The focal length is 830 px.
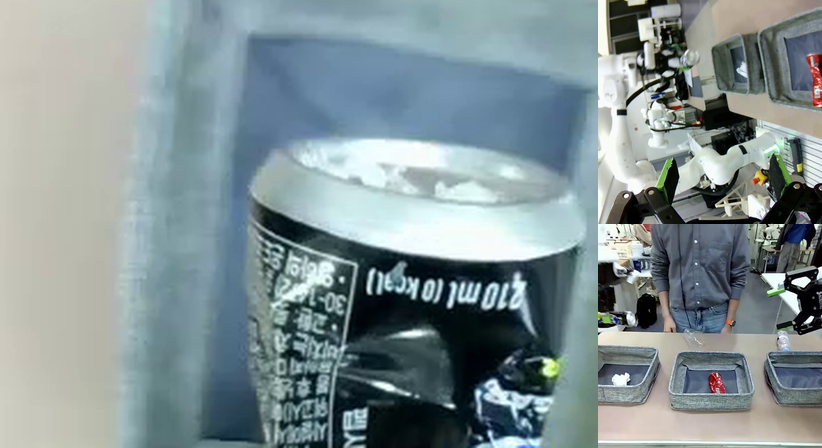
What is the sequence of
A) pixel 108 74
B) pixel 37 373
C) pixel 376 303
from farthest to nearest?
1. pixel 37 373
2. pixel 108 74
3. pixel 376 303

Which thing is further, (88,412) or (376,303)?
(88,412)

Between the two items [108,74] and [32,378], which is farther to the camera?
[32,378]

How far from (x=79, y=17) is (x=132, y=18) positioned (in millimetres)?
25

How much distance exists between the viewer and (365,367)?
110mm

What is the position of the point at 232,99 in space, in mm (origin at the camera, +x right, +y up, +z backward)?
(-30, 56, -368)

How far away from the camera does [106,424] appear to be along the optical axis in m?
0.417

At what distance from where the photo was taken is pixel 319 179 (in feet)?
0.363

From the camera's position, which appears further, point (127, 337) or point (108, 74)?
point (108, 74)

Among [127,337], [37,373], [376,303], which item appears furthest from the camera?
[37,373]

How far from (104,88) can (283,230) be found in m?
0.284

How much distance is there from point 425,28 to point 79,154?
0.548ft

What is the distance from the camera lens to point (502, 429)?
11.4 cm

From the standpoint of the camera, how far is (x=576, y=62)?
36.3cm

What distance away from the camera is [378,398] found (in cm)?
11.1

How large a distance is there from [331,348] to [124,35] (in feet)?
0.948

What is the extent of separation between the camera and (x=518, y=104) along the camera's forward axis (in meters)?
0.371

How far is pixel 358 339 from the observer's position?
0.109 m

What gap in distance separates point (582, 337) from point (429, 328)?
0.317 meters

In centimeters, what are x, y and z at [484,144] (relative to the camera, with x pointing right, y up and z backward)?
(8.5, 3.8, -37.6)

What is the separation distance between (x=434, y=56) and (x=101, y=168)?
0.524 feet

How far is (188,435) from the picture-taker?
40.9 centimetres

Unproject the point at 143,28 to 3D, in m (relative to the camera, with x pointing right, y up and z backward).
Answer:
(-0.071, 0.089, -0.366)
